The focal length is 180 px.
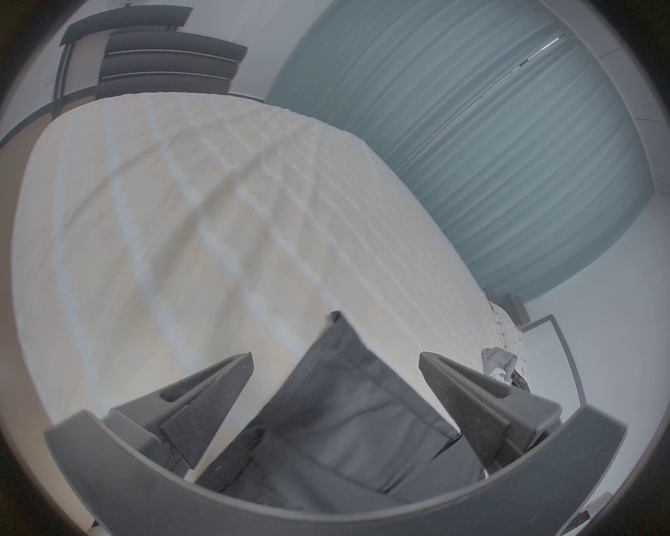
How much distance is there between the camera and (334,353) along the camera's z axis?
0.18 metres

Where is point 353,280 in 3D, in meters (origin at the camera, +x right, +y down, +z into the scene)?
(0.030, 0.019, 0.274)

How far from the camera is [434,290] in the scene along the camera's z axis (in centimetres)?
47.0

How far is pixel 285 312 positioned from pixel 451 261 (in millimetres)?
910

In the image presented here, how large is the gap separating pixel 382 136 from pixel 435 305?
1399 millimetres

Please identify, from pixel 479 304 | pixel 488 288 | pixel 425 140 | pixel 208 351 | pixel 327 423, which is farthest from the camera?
pixel 488 288

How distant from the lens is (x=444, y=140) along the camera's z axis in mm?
1028

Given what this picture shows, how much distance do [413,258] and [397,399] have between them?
371 mm

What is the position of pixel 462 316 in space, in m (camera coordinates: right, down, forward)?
(0.445, 0.168, 0.536)

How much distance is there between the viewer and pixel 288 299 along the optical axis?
0.19m

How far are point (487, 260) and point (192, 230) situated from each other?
6.132ft

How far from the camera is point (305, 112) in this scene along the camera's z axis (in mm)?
1403

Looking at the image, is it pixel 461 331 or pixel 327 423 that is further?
pixel 461 331

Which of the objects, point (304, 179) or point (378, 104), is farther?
point (378, 104)

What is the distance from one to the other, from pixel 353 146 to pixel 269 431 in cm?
99.5

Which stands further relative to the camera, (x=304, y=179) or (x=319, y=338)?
(x=304, y=179)

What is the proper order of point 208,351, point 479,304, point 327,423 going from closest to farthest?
point 208,351 < point 327,423 < point 479,304

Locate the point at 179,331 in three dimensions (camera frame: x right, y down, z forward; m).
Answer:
(-0.120, 0.049, 0.110)

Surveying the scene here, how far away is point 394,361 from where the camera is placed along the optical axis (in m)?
0.24

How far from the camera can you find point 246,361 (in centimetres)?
8.8

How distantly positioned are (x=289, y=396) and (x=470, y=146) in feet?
5.44

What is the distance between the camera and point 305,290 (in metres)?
0.21

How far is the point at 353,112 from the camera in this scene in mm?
1216
